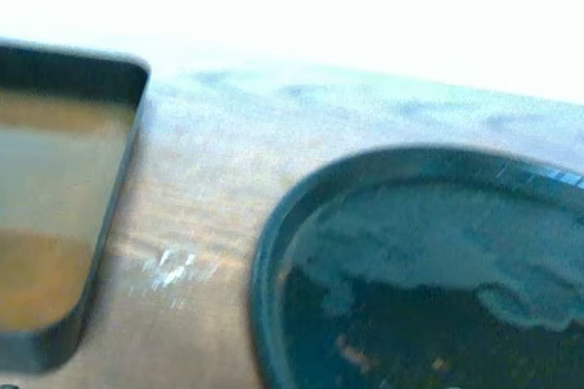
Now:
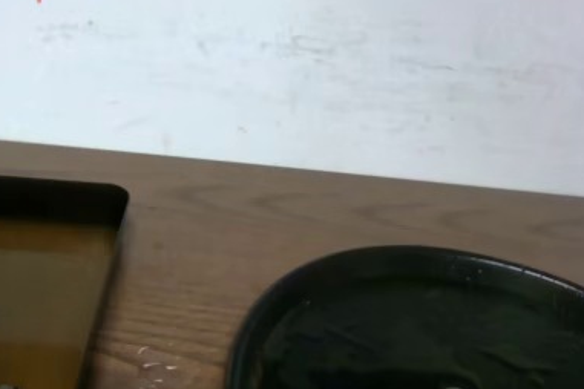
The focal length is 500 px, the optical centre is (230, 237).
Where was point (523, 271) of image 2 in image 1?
[579, 182]
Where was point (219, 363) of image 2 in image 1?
[244, 257]
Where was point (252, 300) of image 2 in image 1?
[280, 193]
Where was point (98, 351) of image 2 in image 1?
[114, 235]
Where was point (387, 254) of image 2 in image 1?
[430, 154]
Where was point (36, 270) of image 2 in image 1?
[46, 147]
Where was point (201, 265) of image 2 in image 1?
[226, 153]
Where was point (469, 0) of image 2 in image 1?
out of view
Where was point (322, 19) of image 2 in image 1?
out of view
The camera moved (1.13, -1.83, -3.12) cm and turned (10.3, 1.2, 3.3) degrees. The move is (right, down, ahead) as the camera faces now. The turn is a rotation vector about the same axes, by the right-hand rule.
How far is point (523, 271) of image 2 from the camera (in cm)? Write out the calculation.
Match in image 1: (579, 182)
Lens distortion: small
Corrected for the turn = (579, 182) rotated by (-10.3, -1.2, -3.3) degrees = (560, 253)
Shift in x = 560 - 523 = 37 px
Pixels from centre = 560 - 230 = 330 px
Depth = (focal length * move right - pixels from centre * move ahead) / shift = (500 * 1.13 - 330 * (-3.12)) / 37 = (565 - (-1029.6)) / 37 = 1594.6 / 37 = 43.1 cm
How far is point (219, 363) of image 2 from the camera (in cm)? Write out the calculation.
Match in image 1: (244, 257)
Lens distortion: small
Corrected for the turn = (244, 257) rotated by (-10.3, -1.2, -3.3) degrees = (237, 348)
Shift in x = 237 - 219 = 18 px
Pixels from centre = 237 - 230 = 7 px
Depth = (focal length * move right - pixels from centre * move ahead) / shift = (500 * 1.13 - 7 * (-3.12)) / 18 = (565 - (-21.84)) / 18 = 586.84 / 18 = 32.6 cm
